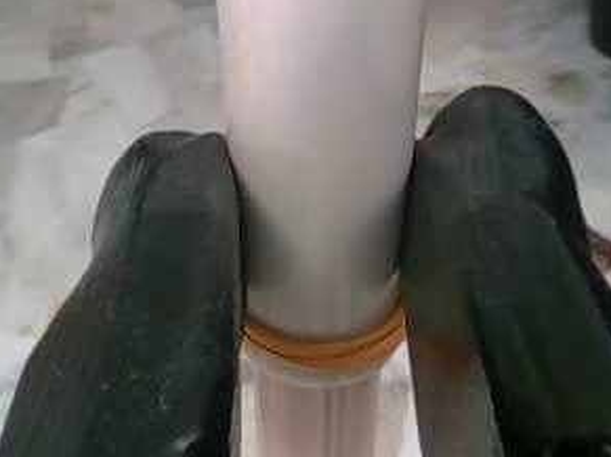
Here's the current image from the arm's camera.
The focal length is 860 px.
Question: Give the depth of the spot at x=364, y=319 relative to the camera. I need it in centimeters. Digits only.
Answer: 10.0

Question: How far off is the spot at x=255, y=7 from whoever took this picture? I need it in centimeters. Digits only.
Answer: 7.6

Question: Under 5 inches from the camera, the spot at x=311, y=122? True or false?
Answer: True

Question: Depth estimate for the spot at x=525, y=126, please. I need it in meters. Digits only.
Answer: 0.098

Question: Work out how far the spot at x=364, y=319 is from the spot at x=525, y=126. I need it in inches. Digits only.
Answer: 1.1

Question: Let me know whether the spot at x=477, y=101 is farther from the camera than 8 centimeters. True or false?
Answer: True

